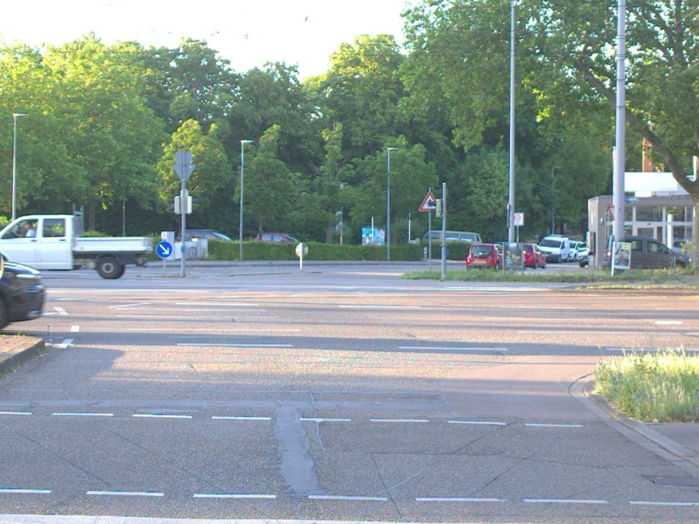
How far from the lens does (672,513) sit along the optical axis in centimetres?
1118

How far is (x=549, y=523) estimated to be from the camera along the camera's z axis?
10658mm

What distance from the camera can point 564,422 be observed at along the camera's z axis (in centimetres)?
1656

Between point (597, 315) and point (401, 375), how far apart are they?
12392 millimetres

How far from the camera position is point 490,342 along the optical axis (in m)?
26.5

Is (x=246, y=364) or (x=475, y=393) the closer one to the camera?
(x=475, y=393)

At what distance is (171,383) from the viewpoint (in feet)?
63.0

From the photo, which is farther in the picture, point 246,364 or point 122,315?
point 122,315

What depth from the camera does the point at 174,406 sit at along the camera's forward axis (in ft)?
54.9

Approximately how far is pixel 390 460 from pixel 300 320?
16.8 meters

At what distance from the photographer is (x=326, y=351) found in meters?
24.4

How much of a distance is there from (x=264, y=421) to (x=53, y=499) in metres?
4.92

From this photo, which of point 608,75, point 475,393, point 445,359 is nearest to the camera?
point 475,393

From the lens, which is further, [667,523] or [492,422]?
[492,422]

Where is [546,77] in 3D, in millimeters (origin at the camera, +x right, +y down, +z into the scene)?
(7794, -7296, 73251)

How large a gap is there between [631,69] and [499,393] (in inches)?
2107

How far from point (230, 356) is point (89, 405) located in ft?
22.4

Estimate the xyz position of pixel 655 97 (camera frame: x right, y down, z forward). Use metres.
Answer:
(10.96, -5.85, 66.24)

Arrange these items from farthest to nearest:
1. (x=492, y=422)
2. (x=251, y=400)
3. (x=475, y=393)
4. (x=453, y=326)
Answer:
1. (x=453, y=326)
2. (x=475, y=393)
3. (x=251, y=400)
4. (x=492, y=422)

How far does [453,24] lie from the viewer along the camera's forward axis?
217 ft

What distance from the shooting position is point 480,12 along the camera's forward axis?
65.9 m

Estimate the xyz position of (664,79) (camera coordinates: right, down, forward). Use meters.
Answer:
(10.69, -6.15, 62.69)

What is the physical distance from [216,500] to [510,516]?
1.82 metres
